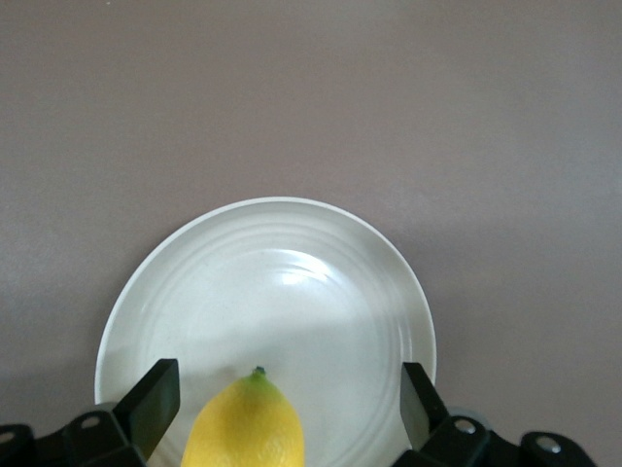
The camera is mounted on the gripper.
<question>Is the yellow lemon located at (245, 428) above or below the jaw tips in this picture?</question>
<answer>Below.</answer>
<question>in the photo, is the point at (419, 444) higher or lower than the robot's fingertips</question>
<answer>Lower.</answer>
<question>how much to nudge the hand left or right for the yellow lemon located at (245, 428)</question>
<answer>0.9 inches left.</answer>
